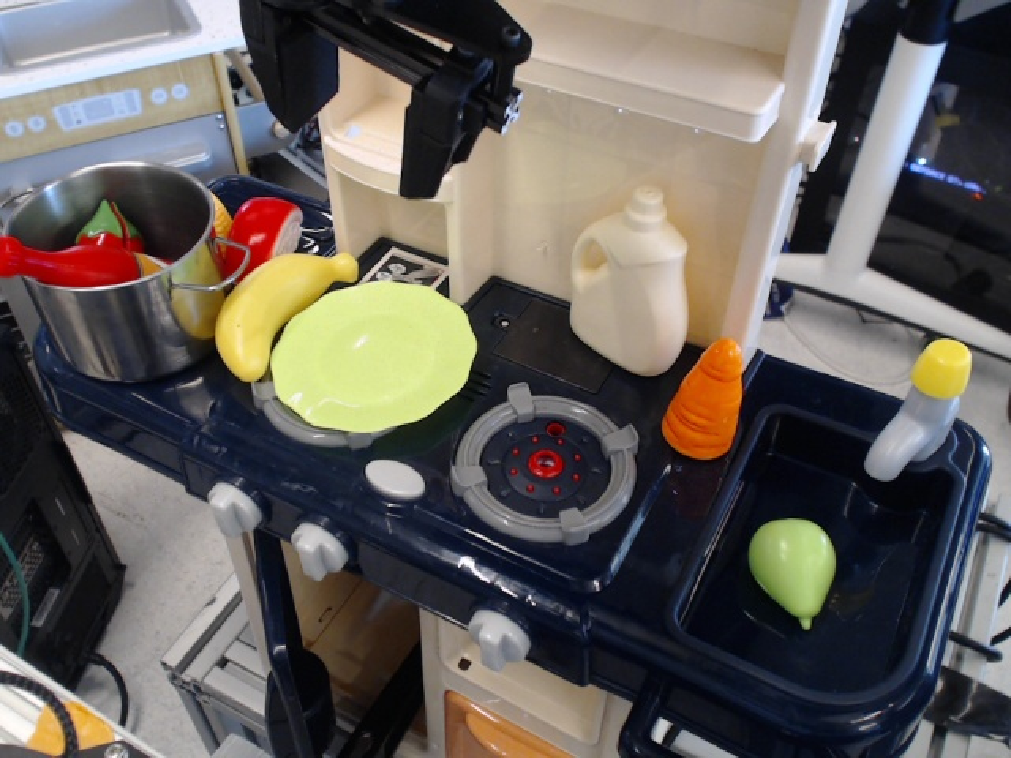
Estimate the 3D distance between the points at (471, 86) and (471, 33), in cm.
1.7
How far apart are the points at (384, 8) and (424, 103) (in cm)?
2.7
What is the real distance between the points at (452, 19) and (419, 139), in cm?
3.7
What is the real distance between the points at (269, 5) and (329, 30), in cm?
1.8
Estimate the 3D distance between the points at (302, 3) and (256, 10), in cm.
1.3
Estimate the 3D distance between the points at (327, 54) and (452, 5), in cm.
7.0
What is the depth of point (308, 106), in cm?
32.2
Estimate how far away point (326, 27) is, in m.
0.284
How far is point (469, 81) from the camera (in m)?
0.267
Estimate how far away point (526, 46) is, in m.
0.256
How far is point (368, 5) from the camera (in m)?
0.258
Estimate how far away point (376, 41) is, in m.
0.277
